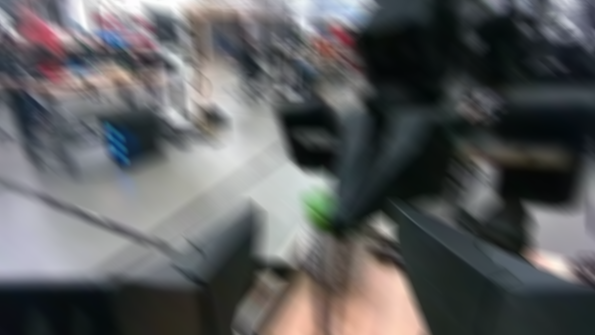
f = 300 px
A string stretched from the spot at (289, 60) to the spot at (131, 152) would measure 3.96 meters.
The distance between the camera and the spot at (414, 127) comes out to 0.17 meters.
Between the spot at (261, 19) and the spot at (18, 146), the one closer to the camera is the spot at (18, 146).
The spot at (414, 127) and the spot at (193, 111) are 5.06 meters apart.
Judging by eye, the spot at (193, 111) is 4.82 meters from the camera.
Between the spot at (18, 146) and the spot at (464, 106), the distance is 4.79 meters.
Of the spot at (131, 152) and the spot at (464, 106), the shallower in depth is the spot at (464, 106).
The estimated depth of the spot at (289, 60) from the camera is 6.22 meters.
